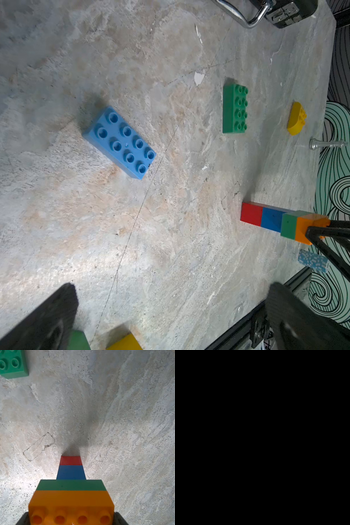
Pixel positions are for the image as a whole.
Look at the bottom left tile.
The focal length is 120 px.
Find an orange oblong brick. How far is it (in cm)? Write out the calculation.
Position in the image: (71, 517)
Edges: (29, 516), (112, 517)
Apparent size = sqrt((112 - 29)**2 + (517 - 516)**2) = 83 px
Actual size ~ 6.0 cm
Distance from the camera = focal length * actual size / apparent size = 120 * 6.0 / 83 = 8.7 cm
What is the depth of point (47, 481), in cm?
11.3
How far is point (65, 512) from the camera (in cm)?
8.8
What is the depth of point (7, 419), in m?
0.18
